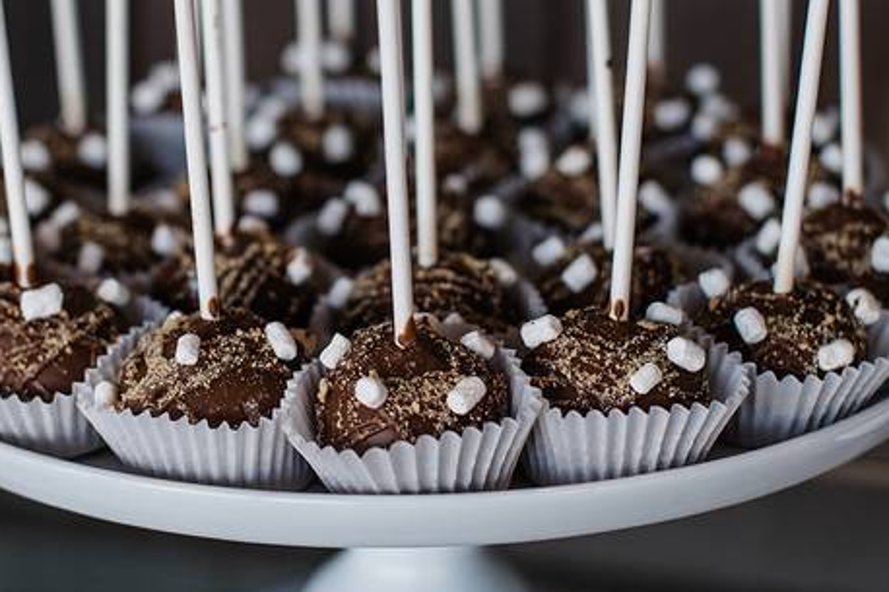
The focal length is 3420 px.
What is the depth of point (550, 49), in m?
1.07
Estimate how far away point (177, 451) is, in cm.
72.2
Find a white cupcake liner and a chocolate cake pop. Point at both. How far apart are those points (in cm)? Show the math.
White cupcake liner: pixel (424, 453), depth ≈ 70.7 cm
Chocolate cake pop: pixel (210, 369), depth ≈ 72.3 cm
Gap in the image plane ≈ 4.7 cm
Depth gap = 72.3 - 70.7 = 1.6 cm
Straight-line distance = sqrt(gap in the image plane^2 + depth gap^2) = sqrt(4.7^2 + 1.6^2) = 5.0 cm
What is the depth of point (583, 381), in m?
0.72
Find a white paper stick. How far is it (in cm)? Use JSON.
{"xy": [393, 113], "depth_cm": 70.3}
